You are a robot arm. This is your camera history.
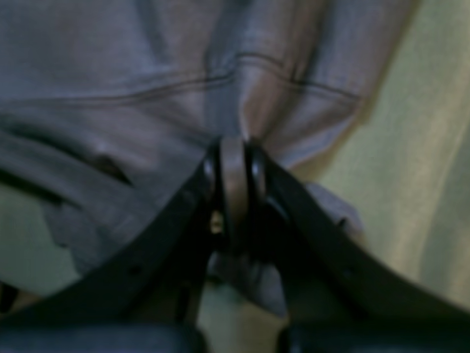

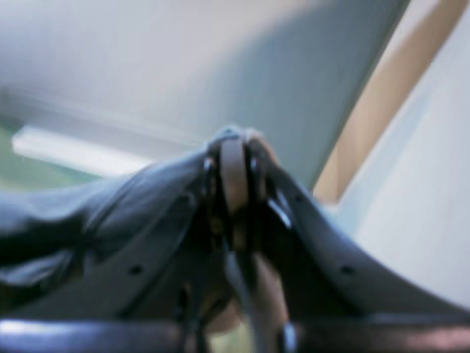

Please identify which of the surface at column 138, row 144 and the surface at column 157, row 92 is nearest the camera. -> the surface at column 157, row 92
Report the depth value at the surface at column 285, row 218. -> 7.6 cm
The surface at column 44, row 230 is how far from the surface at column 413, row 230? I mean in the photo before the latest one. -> 17.5 cm
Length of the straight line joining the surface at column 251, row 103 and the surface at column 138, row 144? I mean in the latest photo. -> 25.4 cm
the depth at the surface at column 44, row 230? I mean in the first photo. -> 14.1 cm
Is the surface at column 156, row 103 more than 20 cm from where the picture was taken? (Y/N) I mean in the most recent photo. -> Y
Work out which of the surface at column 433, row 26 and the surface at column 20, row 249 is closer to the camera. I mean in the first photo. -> the surface at column 433, row 26
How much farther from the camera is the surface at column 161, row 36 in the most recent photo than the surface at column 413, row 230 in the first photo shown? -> 24.8 cm
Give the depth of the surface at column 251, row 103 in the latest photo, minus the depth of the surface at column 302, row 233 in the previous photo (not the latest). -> 32.5 cm
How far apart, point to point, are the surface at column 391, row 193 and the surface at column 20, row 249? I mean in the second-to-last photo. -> 18.6 cm
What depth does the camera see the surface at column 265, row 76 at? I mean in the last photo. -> 36.0 cm
